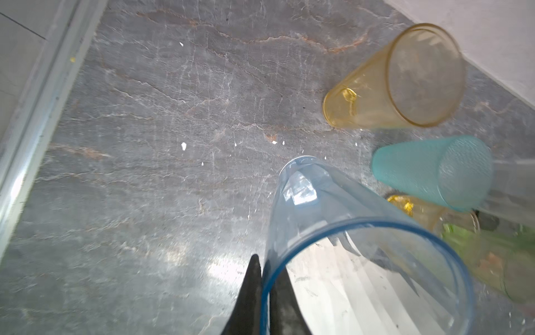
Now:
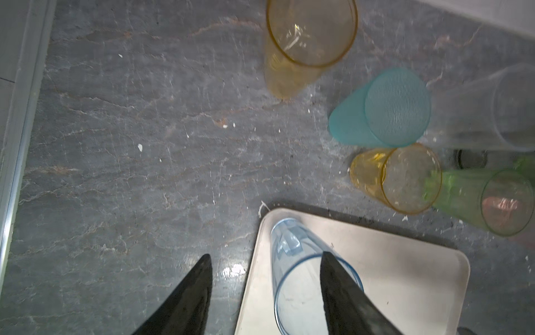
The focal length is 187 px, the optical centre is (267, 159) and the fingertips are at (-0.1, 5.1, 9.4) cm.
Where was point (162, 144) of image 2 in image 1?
[207, 147]
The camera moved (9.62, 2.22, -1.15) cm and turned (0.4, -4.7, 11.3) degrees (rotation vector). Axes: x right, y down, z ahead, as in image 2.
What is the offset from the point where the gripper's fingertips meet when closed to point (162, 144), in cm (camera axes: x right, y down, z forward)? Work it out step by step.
Match in image 1: (207, 147)
Lens distortion: small
Corrected for the turn = (207, 147) rotated by (-0.4, 4.7, -11.3) degrees = (222, 159)
Shift in x = 222 − 162 = 60 px
Pixels from centre = 222 − 267 = -45 px
Depth = (focal length × move right − pixels from centre × move ahead) / shift = (187 × 9.62 − (-45) × (-1.15)) / 60 = (1798.94 − 51.75) / 60 = 1747.19 / 60 = 29.1 cm
Right of the camera = (x − centre x) × depth / focal length = (162 − 267) × 29.1 / 187 = -16.3 cm
Down from the camera = (y − centre y) × depth / focal length = (144 − 159) × 29.1 / 187 = -2.3 cm
Offset = (right, down, depth) − fingertips = (-16.3, -2.3, 29.1) − (-0.1, 5.1, 9.4) = (-16.2, -7.4, 19.7) cm
Between the fingers? no
